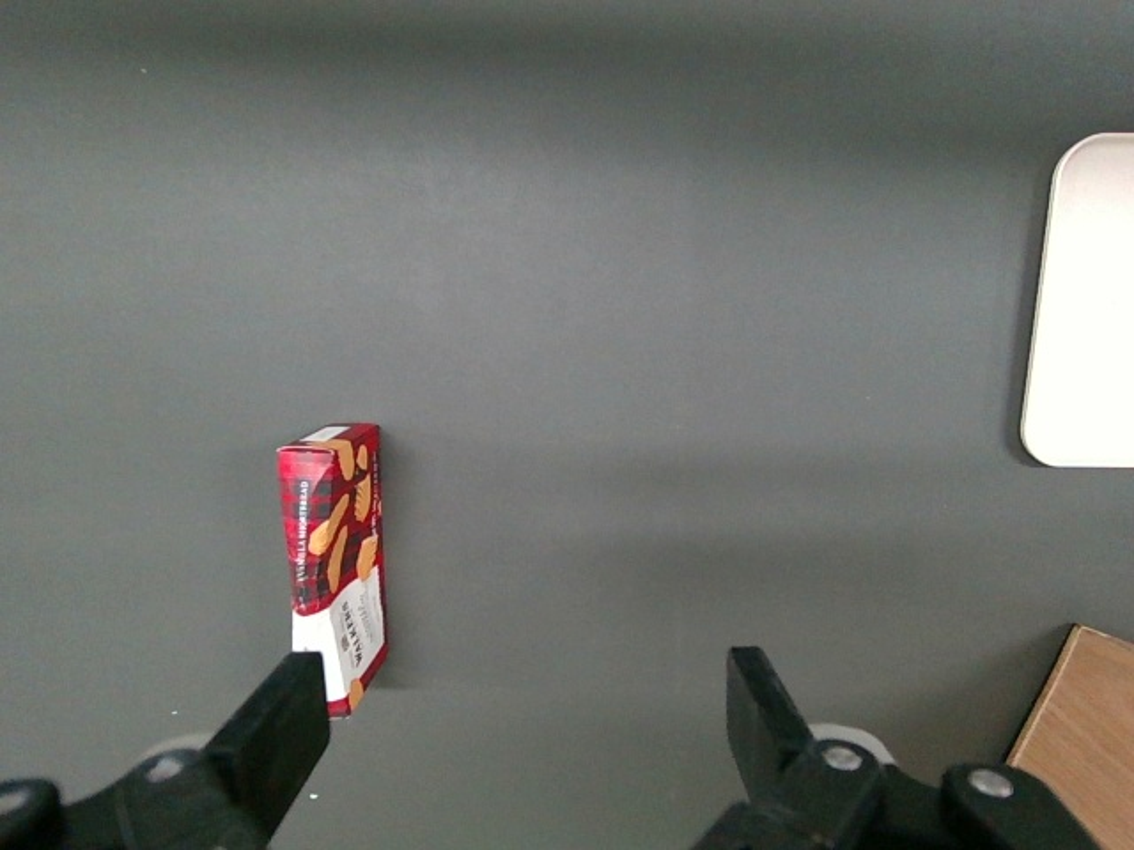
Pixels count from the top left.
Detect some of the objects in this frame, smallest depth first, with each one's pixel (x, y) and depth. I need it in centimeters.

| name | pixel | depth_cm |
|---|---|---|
| red cookie box | [330, 479] | 45.5 |
| brown wooden block | [1078, 737] | 53.4 |
| white plastic tray | [1078, 411] | 54.7 |

